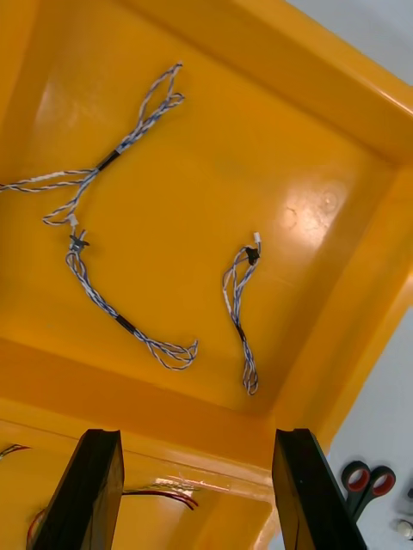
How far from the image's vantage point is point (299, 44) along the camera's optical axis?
0.201 metres

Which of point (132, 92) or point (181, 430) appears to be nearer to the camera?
point (132, 92)

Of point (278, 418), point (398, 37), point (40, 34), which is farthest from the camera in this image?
point (278, 418)

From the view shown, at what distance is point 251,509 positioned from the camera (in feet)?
0.987

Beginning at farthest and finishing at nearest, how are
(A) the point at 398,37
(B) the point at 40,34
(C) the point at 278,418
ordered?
(C) the point at 278,418, (A) the point at 398,37, (B) the point at 40,34

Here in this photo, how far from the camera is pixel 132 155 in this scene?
0.840ft

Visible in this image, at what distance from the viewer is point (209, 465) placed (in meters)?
0.262

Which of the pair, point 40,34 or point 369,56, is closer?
point 40,34

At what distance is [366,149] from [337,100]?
2.62 inches

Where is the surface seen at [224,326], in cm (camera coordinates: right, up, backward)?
(2.2, -4.7, -30.5)

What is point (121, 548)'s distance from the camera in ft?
1.138

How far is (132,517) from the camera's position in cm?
33.9

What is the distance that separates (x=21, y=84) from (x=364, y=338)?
310mm

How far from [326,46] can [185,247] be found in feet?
0.542

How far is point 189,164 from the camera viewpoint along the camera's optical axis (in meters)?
0.265

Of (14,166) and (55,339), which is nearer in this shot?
(14,166)

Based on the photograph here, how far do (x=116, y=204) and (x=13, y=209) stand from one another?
0.249ft

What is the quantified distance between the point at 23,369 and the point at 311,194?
0.885 feet

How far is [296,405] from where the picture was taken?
1.005ft

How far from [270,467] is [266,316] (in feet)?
0.408

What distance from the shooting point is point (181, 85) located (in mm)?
250

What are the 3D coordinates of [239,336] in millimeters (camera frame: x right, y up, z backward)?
(37, -56, -310)

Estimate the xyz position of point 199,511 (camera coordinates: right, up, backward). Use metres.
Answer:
(0.000, -0.249, -0.353)
